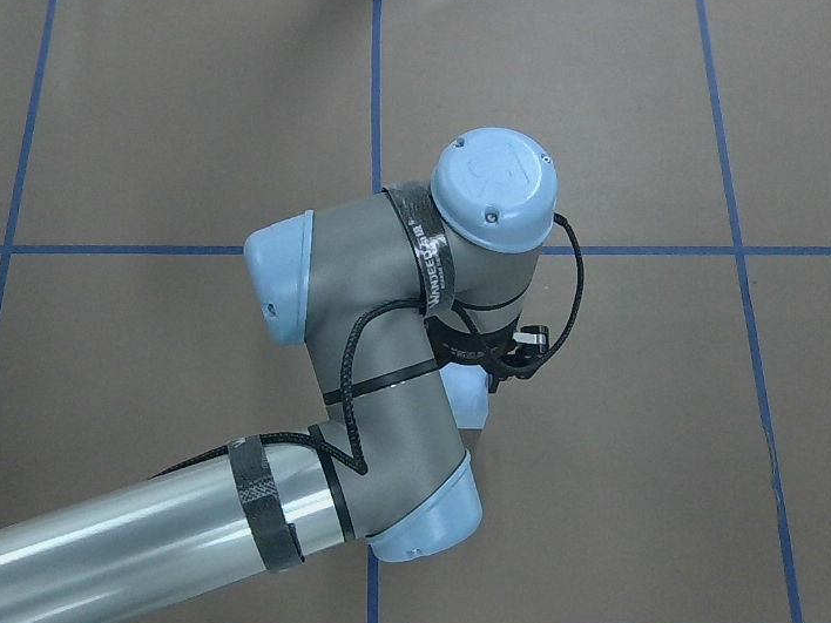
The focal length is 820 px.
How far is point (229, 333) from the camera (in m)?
0.863
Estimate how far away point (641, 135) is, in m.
0.960
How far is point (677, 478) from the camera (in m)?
0.816
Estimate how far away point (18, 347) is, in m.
0.854
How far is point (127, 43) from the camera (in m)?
0.992
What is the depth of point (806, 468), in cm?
82.0
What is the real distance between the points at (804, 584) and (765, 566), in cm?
3.8
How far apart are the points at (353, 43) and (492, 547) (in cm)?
61.7
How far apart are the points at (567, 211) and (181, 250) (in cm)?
43.0
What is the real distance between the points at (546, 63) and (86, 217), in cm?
56.6
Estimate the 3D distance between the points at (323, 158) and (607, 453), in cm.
45.2
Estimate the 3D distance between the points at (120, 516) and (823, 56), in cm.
96.7
